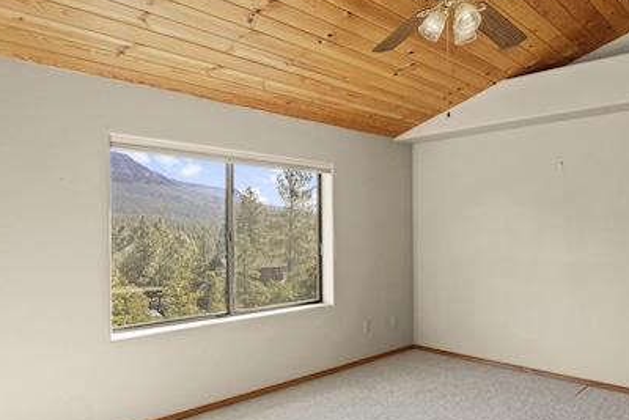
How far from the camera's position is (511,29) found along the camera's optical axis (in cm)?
232

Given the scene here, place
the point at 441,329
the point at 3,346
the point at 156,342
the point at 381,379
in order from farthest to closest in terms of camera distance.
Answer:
1. the point at 441,329
2. the point at 381,379
3. the point at 156,342
4. the point at 3,346

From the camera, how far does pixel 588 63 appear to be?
373cm

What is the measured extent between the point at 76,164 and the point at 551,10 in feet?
10.2

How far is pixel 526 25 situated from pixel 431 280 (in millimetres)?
2608

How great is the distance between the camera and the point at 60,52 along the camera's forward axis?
2784 mm

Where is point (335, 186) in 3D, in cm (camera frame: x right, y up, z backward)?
(20, 21, -446)

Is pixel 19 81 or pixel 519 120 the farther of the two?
pixel 519 120

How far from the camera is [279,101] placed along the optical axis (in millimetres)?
3772

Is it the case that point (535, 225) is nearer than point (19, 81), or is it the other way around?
point (19, 81)

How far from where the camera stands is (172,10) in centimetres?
254

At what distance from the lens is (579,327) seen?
395 centimetres

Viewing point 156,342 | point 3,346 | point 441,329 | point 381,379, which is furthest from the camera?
point 441,329

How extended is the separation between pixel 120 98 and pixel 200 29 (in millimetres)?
790

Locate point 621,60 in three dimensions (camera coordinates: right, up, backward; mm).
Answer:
(2252, 1087, -3562)

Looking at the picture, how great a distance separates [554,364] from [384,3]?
3245mm

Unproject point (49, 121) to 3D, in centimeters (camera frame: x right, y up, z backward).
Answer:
(-150, 49, -290)

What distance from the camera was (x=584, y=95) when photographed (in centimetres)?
372

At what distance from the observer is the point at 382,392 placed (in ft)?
12.3

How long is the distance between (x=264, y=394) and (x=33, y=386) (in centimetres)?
163

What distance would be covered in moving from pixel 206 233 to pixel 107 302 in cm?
90

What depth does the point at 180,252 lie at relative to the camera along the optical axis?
3.57 meters

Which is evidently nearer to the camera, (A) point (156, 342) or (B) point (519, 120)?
(A) point (156, 342)
